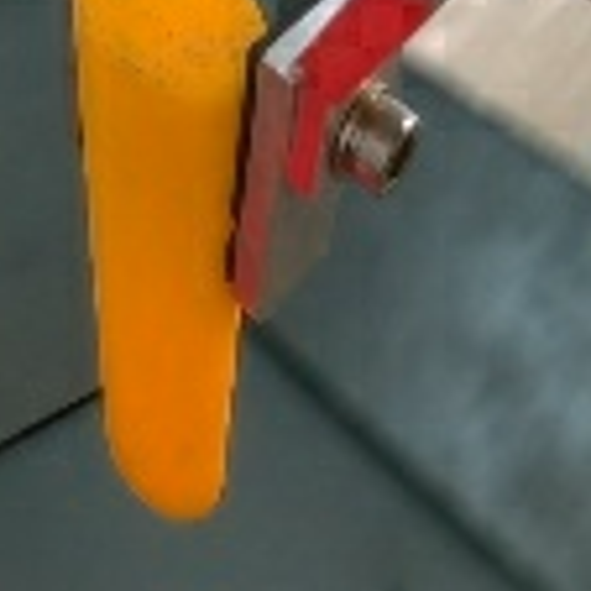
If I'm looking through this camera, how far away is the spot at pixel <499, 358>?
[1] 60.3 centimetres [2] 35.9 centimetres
1
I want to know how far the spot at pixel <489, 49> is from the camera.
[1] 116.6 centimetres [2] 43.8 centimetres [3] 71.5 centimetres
3
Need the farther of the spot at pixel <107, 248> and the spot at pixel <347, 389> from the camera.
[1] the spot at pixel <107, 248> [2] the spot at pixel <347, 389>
2
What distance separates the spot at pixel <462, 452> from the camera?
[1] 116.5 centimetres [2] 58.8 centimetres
2
